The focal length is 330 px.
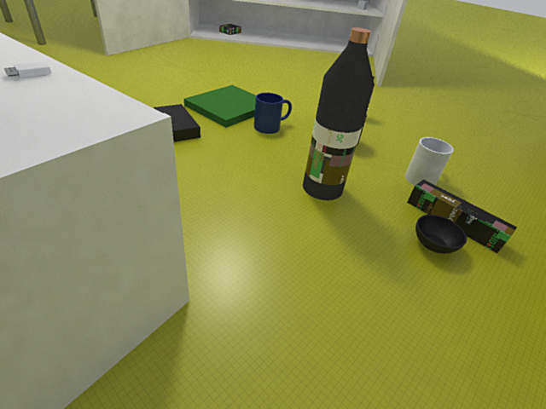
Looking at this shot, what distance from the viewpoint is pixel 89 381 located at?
14.47 inches

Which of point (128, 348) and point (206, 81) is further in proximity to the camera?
point (206, 81)

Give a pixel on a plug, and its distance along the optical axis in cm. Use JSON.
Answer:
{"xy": [29, 70], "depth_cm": 32.4}

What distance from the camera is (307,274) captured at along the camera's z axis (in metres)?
0.527

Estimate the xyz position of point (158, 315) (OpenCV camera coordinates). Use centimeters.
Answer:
(-14.7, 14.2, 42.2)

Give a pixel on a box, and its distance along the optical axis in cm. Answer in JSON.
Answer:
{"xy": [181, 123], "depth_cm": 81.5}

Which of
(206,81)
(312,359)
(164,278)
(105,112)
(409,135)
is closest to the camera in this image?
(105,112)

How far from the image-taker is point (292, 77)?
1.258 meters

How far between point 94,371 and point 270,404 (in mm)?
201

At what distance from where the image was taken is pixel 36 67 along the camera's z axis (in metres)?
0.328

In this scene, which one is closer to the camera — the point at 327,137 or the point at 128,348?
the point at 128,348

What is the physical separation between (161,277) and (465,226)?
55.8 cm

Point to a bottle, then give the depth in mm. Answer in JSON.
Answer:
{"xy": [339, 118], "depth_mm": 570}

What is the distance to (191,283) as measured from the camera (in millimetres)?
493

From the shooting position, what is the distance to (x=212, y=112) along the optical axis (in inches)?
35.27

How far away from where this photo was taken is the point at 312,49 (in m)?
1.583

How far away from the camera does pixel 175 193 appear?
0.344 m

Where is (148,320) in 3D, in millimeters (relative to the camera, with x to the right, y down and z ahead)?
(-154, 144, 408)

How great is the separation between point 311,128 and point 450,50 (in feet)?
4.829

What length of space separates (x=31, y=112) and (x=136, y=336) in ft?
0.901
